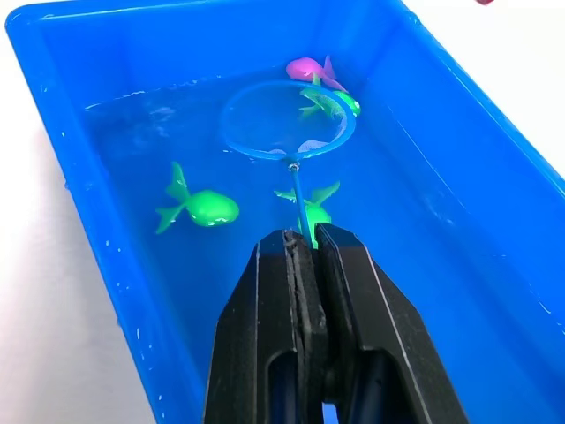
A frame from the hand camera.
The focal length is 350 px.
Say the depth of pixel (52,74).

13.4 cm.

Pixel (26,42) or pixel (322,97), farther from camera?

That's pixel (322,97).

Report the depth value at pixel (368,304).

6.1 cm, roughly.

Can you tell how far pixel (394,127) is from the camera?

Roughly 23.0 cm.

